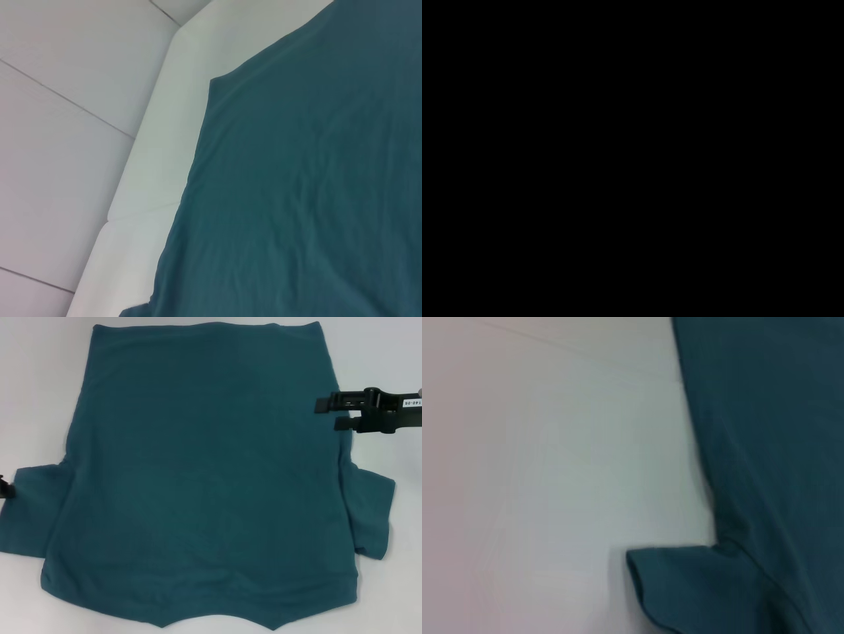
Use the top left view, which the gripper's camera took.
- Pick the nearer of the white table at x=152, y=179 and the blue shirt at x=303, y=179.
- The blue shirt
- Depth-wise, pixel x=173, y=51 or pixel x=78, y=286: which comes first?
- Pixel x=78, y=286
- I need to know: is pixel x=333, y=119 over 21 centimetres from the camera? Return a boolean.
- True
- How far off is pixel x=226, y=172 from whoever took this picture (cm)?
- 59.6 centimetres
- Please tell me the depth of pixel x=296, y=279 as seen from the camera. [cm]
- 40.5 centimetres
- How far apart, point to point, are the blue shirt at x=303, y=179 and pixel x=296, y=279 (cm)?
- 11.6 centimetres
